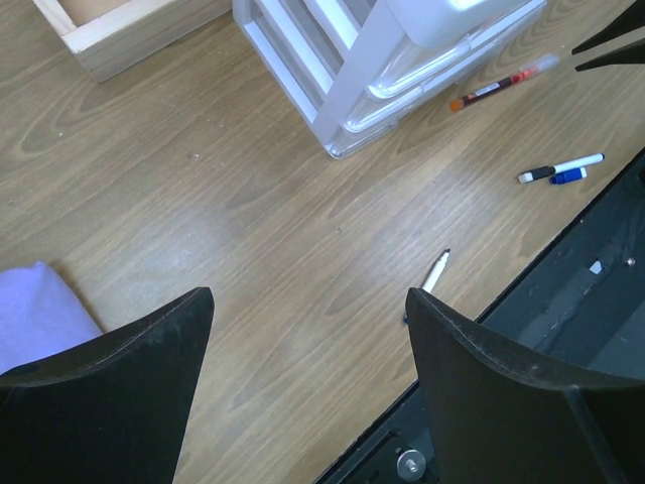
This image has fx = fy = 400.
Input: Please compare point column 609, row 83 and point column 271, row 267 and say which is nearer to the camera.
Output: point column 271, row 267
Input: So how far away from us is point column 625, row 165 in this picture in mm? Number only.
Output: 458
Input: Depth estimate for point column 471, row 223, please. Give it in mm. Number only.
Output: 413
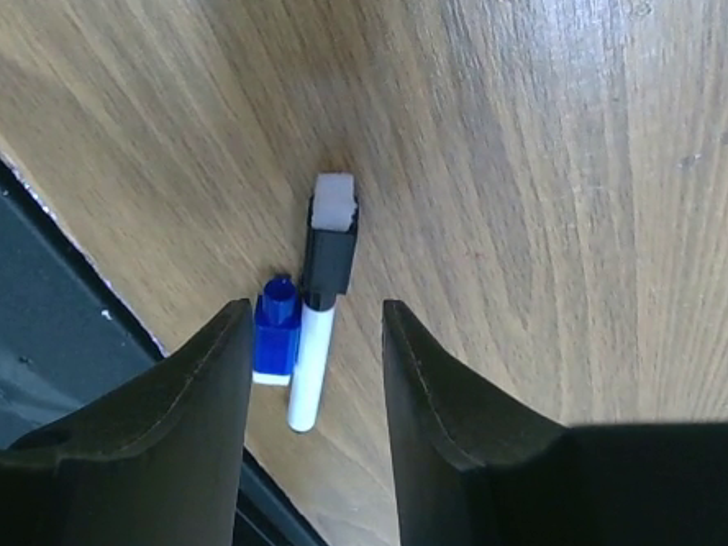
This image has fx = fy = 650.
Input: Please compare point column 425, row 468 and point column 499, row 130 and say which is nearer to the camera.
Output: point column 425, row 468
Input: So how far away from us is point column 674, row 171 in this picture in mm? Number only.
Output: 150
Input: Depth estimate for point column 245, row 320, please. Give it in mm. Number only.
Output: 137
